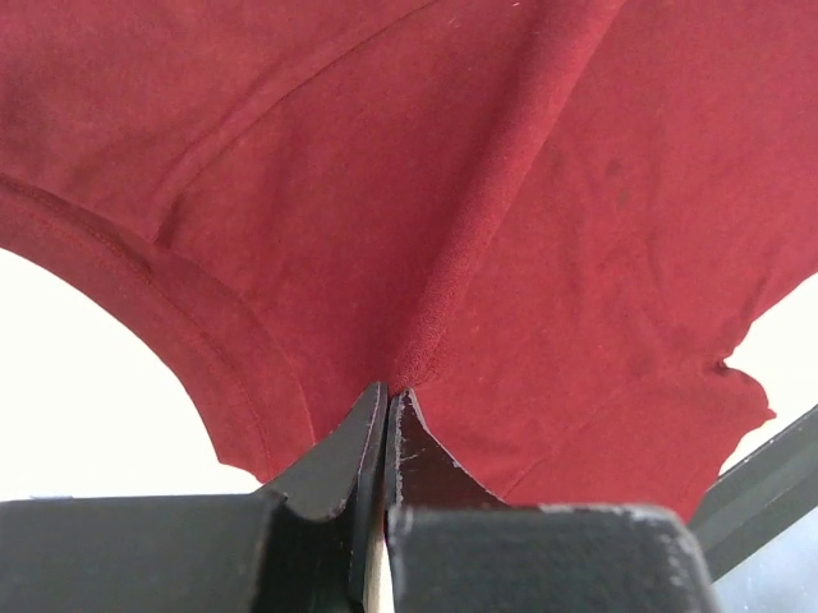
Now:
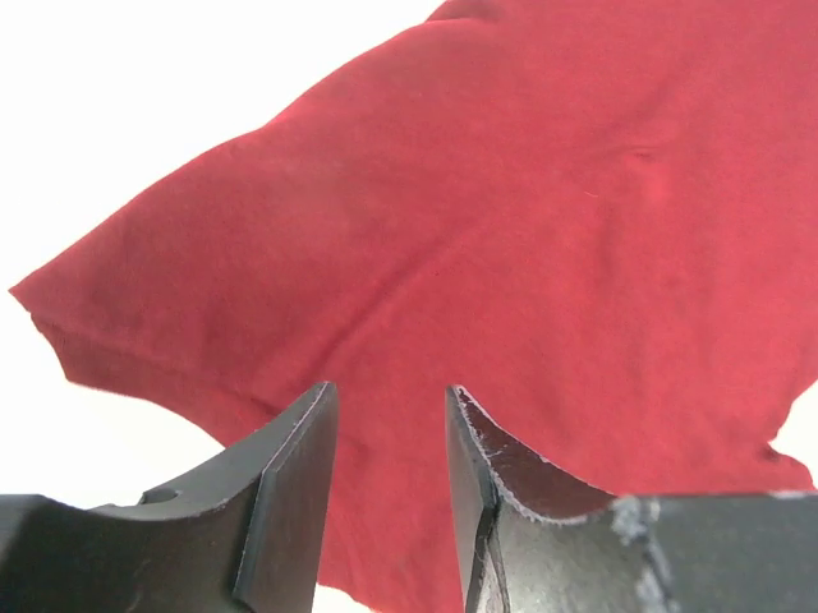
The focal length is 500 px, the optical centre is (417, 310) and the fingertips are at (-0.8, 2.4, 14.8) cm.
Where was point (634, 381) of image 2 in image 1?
[570, 275]
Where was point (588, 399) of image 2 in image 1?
[517, 289]
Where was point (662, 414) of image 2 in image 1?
[601, 314]
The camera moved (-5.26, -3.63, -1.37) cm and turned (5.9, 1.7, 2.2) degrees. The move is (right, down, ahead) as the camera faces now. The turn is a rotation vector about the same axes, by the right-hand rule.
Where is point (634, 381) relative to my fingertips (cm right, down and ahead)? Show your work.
Same point in image 1: (570, 275)
Lens distortion: small
Corrected for the turn = (570, 275) rotated by (-5.9, -1.7, -2.2) degrees = (553, 321)
Disparity in x = 553 - 634 = -81 px
Pixels from centre = 553 - 417 = 136 px
Depth = (focal length × move right - pixels from centre × move ahead) / disparity = (500 × (-5.26) - 136 × (-1.37)) / (-81) = (-2630 - (-186.32)) / (-81) = -2443.68 / (-81) = 30.2 cm
Right of the camera = (x - centre x) × depth / focal length = (634 - 417) × 30.2 / 500 = 13.1 cm
Down from the camera = (y - centre y) × depth / focal length = (381 - 310) × 30.2 / 500 = 4.3 cm
From the fingertips = (right, down, depth) - fingertips = (13.1, 4.3, 30.2) - (-0.8, 2.4, 14.8) = (13.9, 1.9, 15.4) cm
Would the fingertips close on that exact spot? no
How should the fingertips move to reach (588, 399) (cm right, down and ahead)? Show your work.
Same point in image 1: (517, 289)
Lens distortion: small
Corrected for the turn = (517, 289) rotated by (-5.9, -1.7, -2.2) degrees = (502, 337)
Disparity in x = 502 - 588 = -86 px
Pixels from centre = 502 - 417 = 85 px
Depth = (focal length × move right - pixels from centre × move ahead) / disparity = (500 × (-5.26) - 85 × (-1.37)) / (-86) = (-2630 - (-116.45)) / (-86) = -2513.55 / (-86) = 29.2 cm
Right of the camera = (x - centre x) × depth / focal length = (588 - 417) × 29.2 / 500 = 10.0 cm
Down from the camera = (y - centre y) × depth / focal length = (399 - 310) × 29.2 / 500 = 5.2 cm
From the fingertips = (right, down, depth) - fingertips = (10.0, 5.2, 29.2) - (-0.8, 2.4, 14.8) = (10.8, 2.8, 14.4) cm
Would the fingertips close on that exact spot? no
